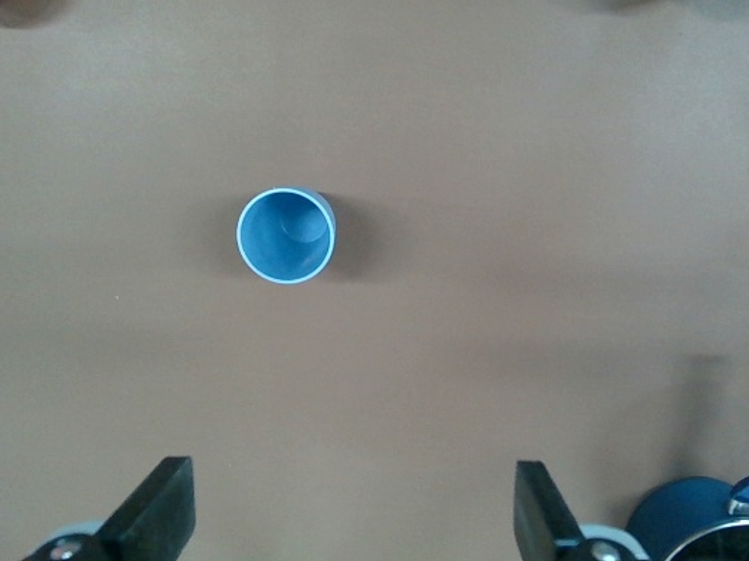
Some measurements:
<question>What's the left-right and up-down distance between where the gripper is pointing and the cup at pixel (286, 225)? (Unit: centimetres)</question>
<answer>9.4 left, 6.3 up</answer>
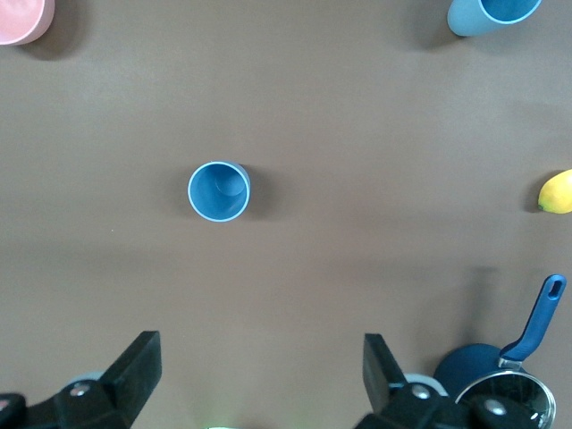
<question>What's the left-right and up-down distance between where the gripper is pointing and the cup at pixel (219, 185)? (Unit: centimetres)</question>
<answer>9.4 left, 6.3 up</answer>
